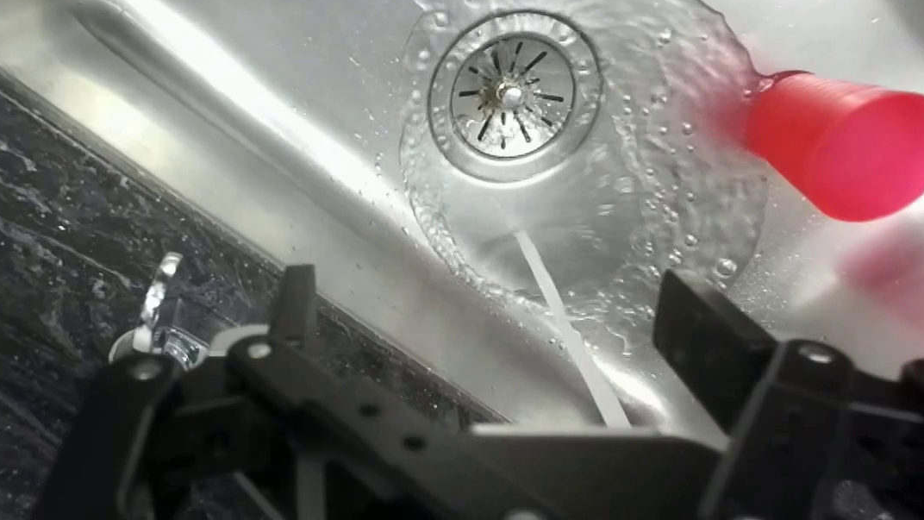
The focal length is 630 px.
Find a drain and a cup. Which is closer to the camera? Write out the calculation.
Drain: at (509, 97), depth ~ 40.4 cm
Cup: at (840, 140), depth ~ 34.5 cm
Comparison: 34.5 < 40.4
Closer to the camera: cup
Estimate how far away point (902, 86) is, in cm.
40.6
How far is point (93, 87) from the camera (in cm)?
29.9
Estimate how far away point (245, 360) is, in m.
0.111
